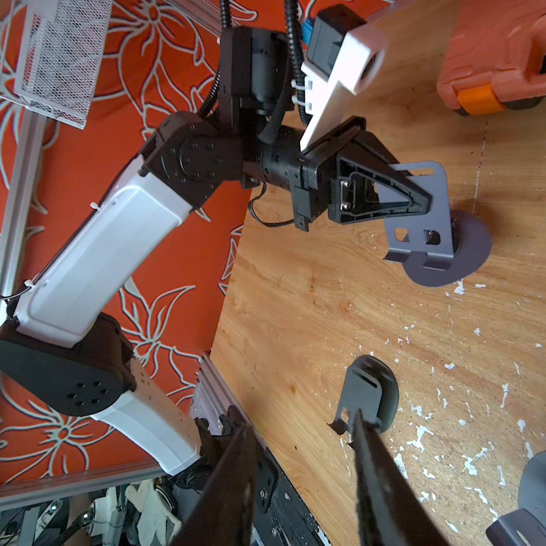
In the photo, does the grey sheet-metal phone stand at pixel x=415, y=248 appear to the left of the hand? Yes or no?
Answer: No
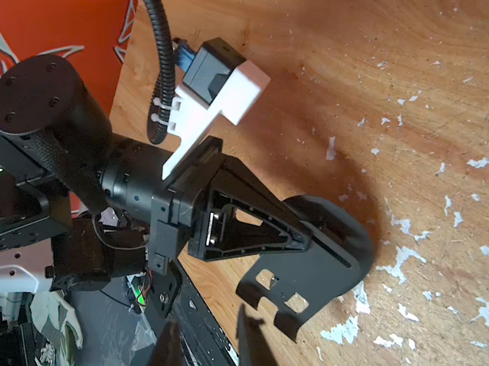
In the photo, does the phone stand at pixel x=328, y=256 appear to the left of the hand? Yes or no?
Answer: No
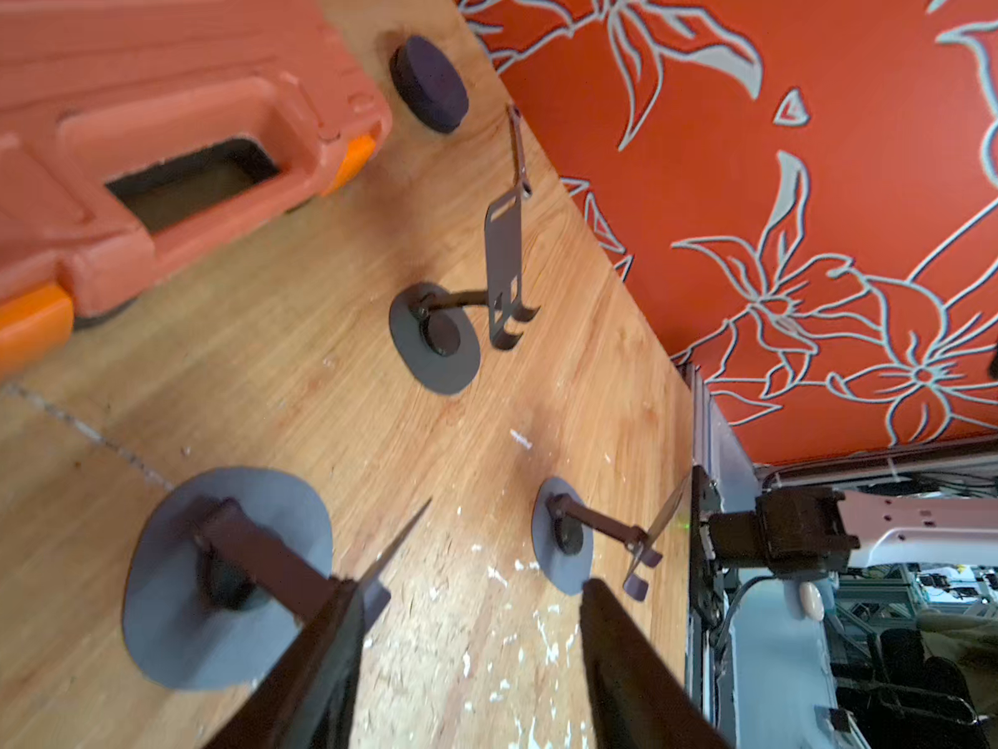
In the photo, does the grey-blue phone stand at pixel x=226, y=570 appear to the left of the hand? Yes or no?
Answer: Yes
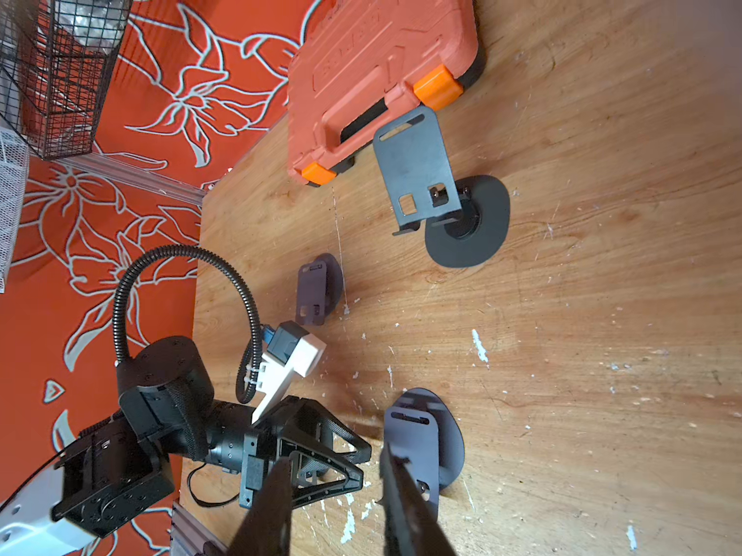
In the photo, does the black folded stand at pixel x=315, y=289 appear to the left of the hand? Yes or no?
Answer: Yes
